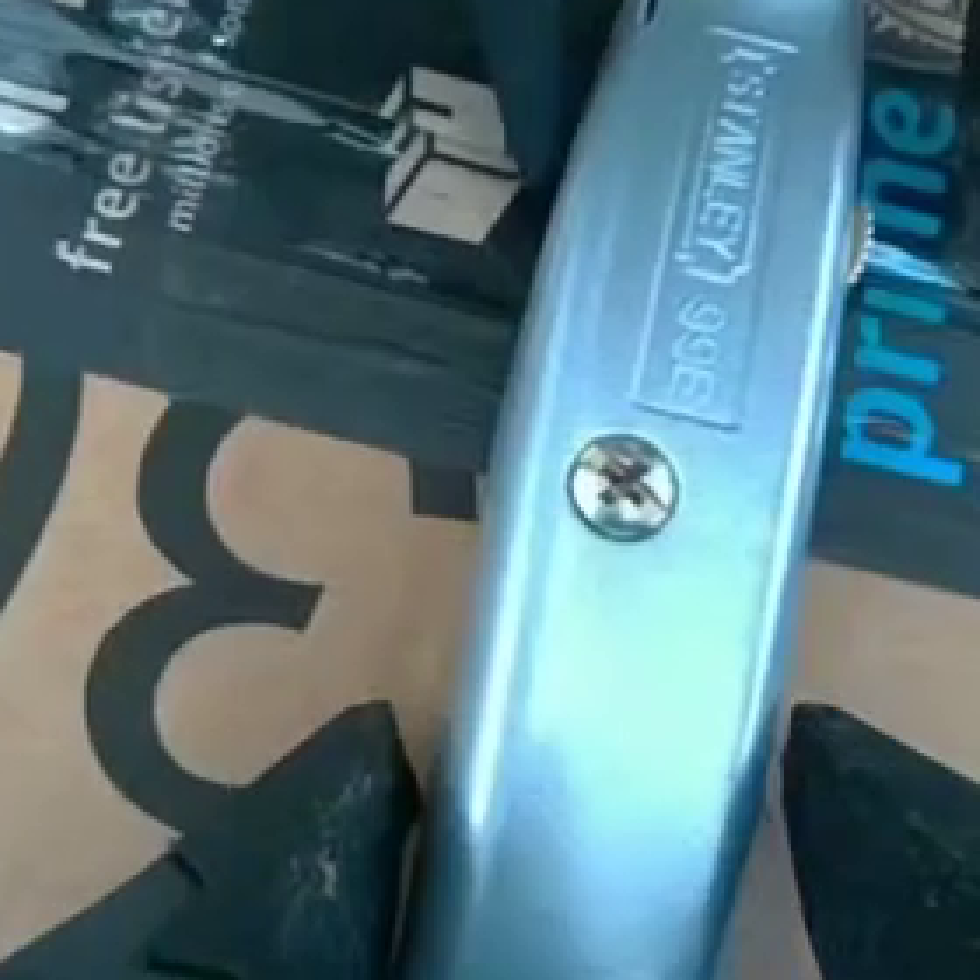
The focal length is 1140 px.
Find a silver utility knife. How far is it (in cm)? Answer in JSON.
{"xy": [656, 481], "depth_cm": 9.4}
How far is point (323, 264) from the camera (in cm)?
11.7
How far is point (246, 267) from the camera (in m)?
0.116
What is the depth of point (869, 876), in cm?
8.1
